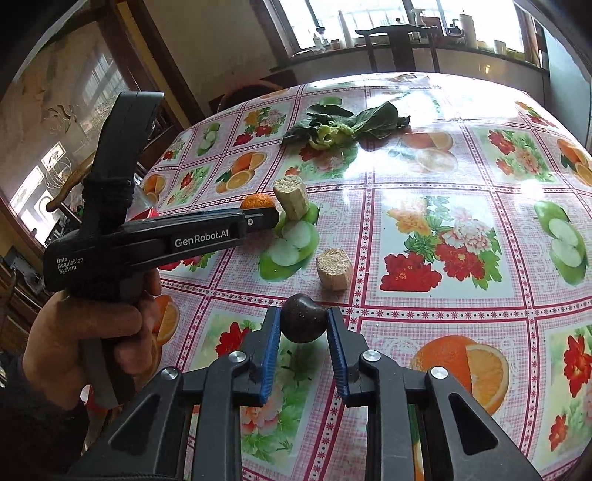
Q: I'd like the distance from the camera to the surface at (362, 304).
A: ~13.9 cm
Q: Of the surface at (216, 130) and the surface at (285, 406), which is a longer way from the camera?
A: the surface at (216, 130)
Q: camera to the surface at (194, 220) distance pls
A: ~10.7 cm
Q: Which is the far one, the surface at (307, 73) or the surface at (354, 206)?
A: the surface at (307, 73)
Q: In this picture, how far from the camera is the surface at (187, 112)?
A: ~139.3 cm
